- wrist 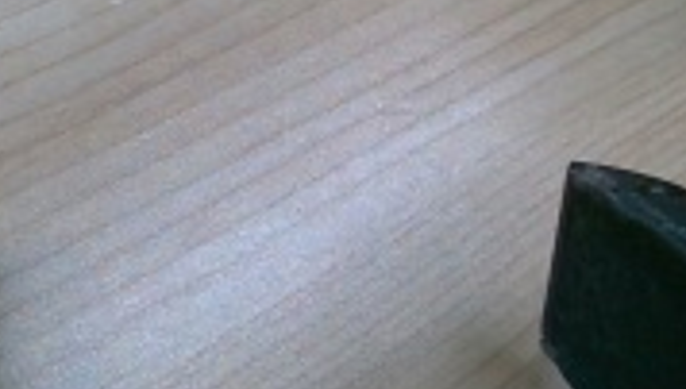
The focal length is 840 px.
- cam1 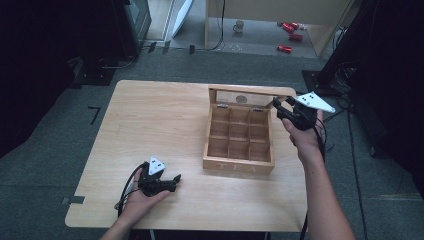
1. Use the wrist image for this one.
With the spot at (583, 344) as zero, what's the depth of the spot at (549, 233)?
0.033 metres.
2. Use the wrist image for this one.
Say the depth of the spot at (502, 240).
0.124 metres.
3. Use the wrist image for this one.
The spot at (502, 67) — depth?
0.139 metres.
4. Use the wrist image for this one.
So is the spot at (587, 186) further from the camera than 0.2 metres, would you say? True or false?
False.
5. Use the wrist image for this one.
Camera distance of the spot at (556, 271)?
0.097 metres.
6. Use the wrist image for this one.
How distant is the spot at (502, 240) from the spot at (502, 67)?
0.031 metres.
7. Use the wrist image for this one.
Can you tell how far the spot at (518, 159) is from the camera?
0.131 metres.
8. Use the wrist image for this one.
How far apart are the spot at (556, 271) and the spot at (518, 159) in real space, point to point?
0.036 metres.
